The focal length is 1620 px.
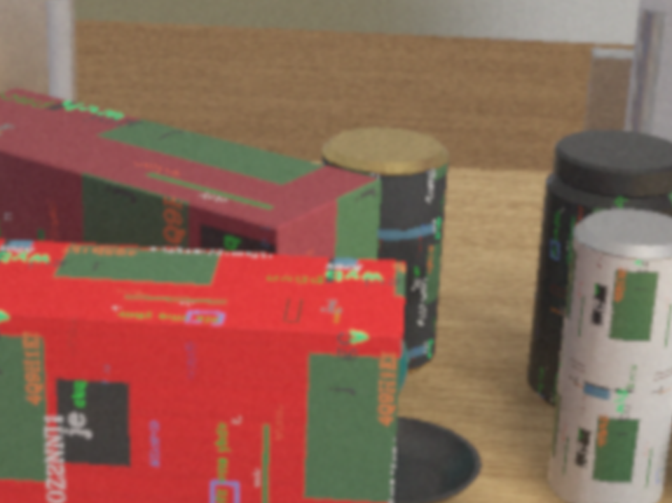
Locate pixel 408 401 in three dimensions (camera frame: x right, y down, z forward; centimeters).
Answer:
(3.8, 7.8, 84.1)

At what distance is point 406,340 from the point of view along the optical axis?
855 mm

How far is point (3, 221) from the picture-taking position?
60.3cm

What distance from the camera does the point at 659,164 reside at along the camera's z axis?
787 millimetres

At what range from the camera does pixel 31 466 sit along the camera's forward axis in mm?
479

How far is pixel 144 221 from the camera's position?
0.562m

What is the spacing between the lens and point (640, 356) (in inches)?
27.76

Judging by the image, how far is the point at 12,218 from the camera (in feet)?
1.967

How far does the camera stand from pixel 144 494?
481mm

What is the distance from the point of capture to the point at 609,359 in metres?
0.707
